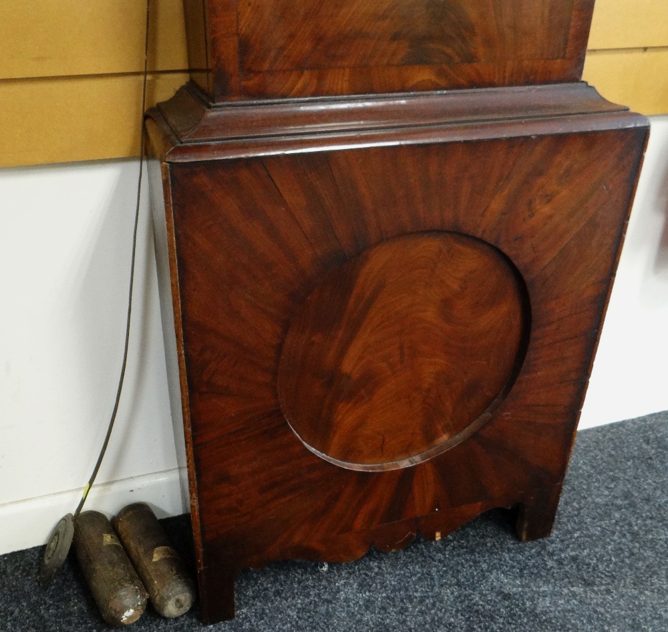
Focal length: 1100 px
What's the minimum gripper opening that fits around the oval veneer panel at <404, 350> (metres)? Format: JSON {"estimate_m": 0.250}
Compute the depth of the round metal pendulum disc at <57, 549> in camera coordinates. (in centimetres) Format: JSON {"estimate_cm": 143.4}
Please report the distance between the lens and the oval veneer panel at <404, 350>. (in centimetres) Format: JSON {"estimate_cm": 130.6}
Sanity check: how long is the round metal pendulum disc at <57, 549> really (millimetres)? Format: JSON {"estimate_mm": 101}
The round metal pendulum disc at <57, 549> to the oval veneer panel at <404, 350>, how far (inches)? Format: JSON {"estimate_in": 21.0}
